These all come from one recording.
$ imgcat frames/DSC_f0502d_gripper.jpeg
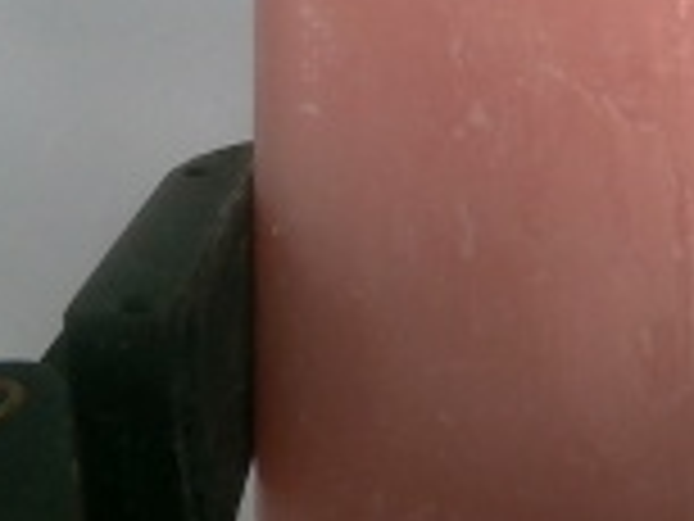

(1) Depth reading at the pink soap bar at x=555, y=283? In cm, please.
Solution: Approx. 8.0cm
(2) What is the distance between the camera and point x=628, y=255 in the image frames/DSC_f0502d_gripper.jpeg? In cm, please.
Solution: Approx. 7.9cm
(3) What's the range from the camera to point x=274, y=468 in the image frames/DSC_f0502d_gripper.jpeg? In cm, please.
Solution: Approx. 8.9cm
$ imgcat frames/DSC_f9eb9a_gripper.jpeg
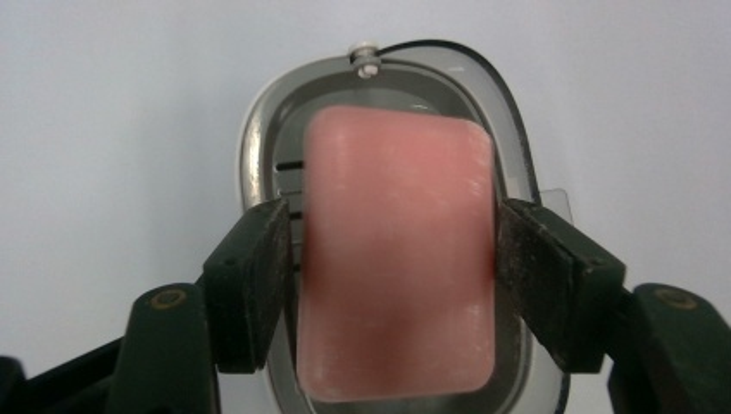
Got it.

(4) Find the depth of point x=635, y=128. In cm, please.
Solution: Approx. 16.2cm
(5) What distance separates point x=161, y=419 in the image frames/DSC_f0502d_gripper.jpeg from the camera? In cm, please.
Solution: Approx. 7.2cm
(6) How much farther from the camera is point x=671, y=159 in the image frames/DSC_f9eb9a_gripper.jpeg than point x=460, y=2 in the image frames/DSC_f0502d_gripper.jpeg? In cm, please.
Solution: 7.9cm
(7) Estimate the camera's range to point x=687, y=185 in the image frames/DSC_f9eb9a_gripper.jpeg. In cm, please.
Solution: Approx. 15.9cm
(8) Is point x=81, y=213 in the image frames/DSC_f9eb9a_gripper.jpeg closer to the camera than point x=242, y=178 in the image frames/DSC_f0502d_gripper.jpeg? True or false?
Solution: False
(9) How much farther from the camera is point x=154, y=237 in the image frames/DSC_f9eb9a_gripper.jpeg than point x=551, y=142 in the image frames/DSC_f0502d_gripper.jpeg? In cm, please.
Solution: 8.4cm
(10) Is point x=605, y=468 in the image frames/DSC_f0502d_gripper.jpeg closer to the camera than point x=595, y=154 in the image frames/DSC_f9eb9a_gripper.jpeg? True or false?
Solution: True
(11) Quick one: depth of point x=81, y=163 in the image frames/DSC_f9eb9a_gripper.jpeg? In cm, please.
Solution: Approx. 16.9cm
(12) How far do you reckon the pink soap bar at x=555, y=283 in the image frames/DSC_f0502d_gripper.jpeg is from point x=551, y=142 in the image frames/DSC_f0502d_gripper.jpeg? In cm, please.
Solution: Approx. 1.2cm
